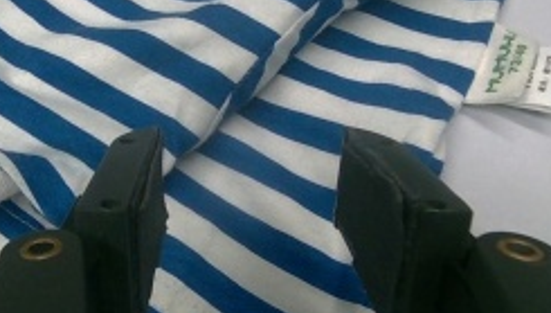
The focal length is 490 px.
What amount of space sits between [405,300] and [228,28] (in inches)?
3.57

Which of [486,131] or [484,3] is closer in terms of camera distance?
[486,131]

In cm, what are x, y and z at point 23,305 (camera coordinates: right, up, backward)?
(-3.0, -1.7, -5.4)

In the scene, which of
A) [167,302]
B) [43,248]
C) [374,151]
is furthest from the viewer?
[167,302]

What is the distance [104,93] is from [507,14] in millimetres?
132

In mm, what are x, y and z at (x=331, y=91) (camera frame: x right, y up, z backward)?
(17, 20, -154)

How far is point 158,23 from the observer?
14.0cm

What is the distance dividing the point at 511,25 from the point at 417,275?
12.2cm

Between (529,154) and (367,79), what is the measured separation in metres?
0.049

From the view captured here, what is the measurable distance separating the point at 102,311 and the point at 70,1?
4.90 inches

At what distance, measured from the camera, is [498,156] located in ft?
0.477

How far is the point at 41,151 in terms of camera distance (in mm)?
123

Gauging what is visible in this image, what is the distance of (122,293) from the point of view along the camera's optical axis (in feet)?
0.229

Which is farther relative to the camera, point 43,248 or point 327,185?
point 327,185

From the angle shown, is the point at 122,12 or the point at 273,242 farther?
the point at 122,12

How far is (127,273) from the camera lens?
0.069 m

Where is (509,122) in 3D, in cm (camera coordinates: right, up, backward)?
(6.7, 1.0, -15.1)

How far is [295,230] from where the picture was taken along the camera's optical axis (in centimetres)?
13.3

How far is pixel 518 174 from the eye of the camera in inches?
5.63

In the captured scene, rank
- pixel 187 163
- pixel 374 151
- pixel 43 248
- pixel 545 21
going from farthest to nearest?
pixel 545 21 → pixel 187 163 → pixel 374 151 → pixel 43 248

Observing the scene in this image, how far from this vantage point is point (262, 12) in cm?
14.0

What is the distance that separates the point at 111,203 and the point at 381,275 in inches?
1.81

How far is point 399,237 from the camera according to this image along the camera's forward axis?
78 millimetres
